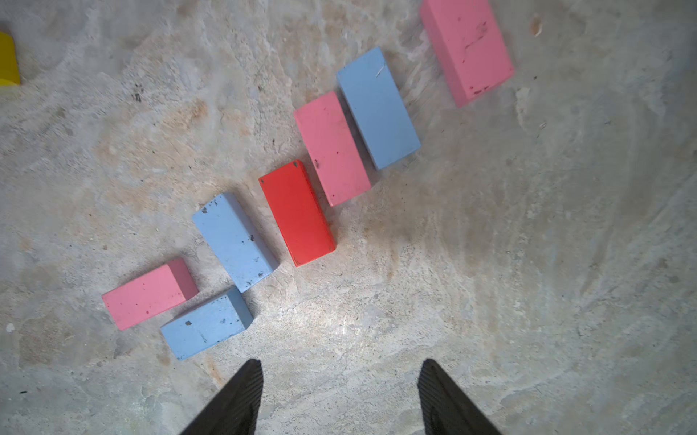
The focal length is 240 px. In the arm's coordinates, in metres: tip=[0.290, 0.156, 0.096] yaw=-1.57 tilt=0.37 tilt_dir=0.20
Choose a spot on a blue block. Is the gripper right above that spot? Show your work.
Blue block: at (369, 88)
Going straight down, the gripper lands at: (348, 289)
Gap right in the image ≈ 0.012 m
Gap up in the image ≈ 0.123 m
Image right, in the arm's axes = (cos(yaw), sin(yaw)) = (cos(-1.57), sin(-1.57)) = (0.001, -1.000)
Image up, in the arm's axes = (-sin(yaw), cos(yaw)) = (1.000, 0.001)
Move = gap right × image right + gap up × image up = 0.012 × (0.001, -1.000) + 0.123 × (1.000, 0.001) = (0.123, -0.012) m
Target = tip + move = (0.290, 0.156) + (0.123, -0.012) = (0.413, 0.144) m
Length of the move = √(0.123² + (-0.012)²) = 0.124 m
Lined up (within 0.02 m)? 0.124 ≥ 0.02, so no
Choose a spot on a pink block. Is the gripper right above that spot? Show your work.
Pink block: at (320, 120)
Going straight down, the gripper lands at: (348, 289)
Gap right in the image ≈ -0.018 m
Gap up in the image ≈ 0.107 m
Image right, in the arm's axes = (cos(yaw), sin(yaw)) = (cos(-1.57), sin(-1.57)) = (0.001, -1.000)
Image up, in the arm's axes = (-sin(yaw), cos(yaw)) = (1.000, 0.001)
Move = gap right × image right + gap up × image up = -0.018 × (0.001, -1.000) + 0.107 × (1.000, 0.001) = (0.107, 0.018) m
Target = tip + move = (0.290, 0.156) + (0.107, 0.018) = (0.397, 0.174) m
Length of the move = √(0.107² + 0.018²) = 0.109 m
Lined up (within 0.02 m)? 0.109 ≥ 0.02, so no
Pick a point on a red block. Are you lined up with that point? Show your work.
Red block: at (286, 187)
Going straight down, the gripper lands at: (348, 289)
Gap right in the image ≈ -0.040 m
Gap up in the image ≈ 0.068 m
Image right, in the arm's axes = (cos(yaw), sin(yaw)) = (cos(-1.57), sin(-1.57)) = (0.001, -1.000)
Image up, in the arm's axes = (-sin(yaw), cos(yaw)) = (1.000, 0.001)
Move = gap right × image right + gap up × image up = -0.040 × (0.001, -1.000) + 0.068 × (1.000, 0.001) = (0.068, 0.040) m
Target = tip + move = (0.290, 0.156) + (0.068, 0.040) = (0.358, 0.196) m
Length of the move = √(0.068² + 0.040²) = 0.079 m
Lined up (within 0.02 m)? 0.079 ≥ 0.02, so no
